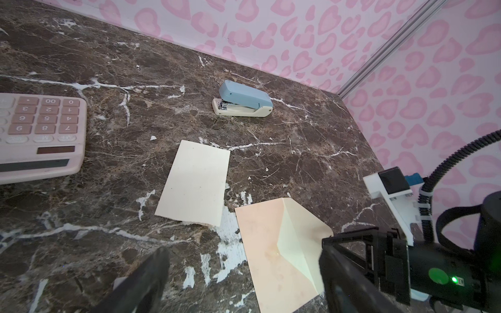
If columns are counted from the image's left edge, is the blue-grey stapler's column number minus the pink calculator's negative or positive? positive
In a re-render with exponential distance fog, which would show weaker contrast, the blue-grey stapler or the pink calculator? the blue-grey stapler
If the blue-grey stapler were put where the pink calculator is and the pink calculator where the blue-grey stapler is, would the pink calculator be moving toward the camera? no
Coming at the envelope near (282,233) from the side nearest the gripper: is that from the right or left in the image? left
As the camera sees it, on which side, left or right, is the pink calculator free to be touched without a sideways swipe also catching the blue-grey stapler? left
